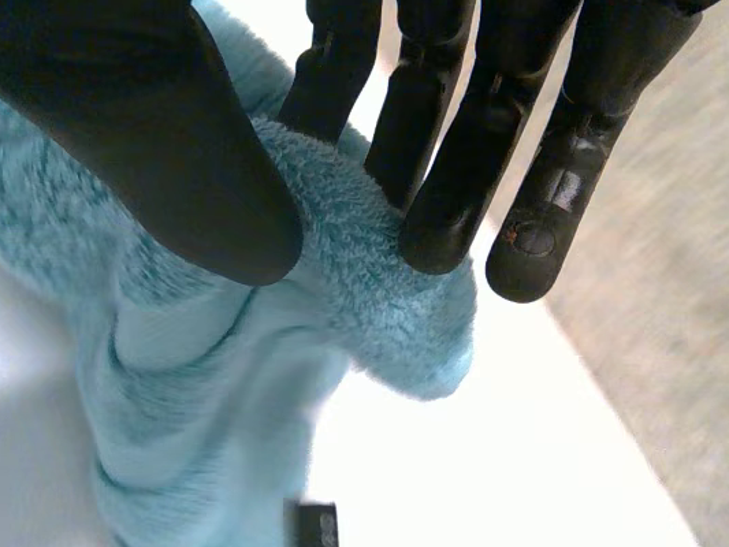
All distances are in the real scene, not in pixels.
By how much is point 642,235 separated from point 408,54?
1.784 ft

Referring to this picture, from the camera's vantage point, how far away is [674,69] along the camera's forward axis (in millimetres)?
554

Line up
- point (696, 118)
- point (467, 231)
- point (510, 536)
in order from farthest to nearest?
point (696, 118) > point (510, 536) > point (467, 231)

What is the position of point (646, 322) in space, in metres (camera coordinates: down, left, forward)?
(0.055, -0.320, 0.614)

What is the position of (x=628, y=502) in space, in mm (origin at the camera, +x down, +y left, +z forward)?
(235, -271, 548)

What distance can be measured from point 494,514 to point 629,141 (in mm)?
419

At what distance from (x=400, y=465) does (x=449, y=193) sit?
28.5 centimetres

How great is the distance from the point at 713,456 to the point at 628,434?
92 millimetres

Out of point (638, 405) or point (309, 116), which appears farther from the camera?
point (638, 405)

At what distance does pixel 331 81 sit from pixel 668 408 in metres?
0.627

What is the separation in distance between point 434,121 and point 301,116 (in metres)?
0.036

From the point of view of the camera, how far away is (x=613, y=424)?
0.608 metres

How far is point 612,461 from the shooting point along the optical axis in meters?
0.569

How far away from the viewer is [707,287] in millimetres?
576

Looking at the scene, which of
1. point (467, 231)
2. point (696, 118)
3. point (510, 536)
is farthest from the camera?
point (696, 118)

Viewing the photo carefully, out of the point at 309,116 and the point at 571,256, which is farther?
the point at 571,256

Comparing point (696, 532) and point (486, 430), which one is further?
point (696, 532)

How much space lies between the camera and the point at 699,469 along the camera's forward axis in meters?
0.614

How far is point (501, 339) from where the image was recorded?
535mm

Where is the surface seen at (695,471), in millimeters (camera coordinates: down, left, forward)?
(228, -381, 616)

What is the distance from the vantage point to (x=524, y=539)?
0.414 metres

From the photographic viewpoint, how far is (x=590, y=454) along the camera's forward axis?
0.544 metres

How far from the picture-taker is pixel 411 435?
38.3 centimetres
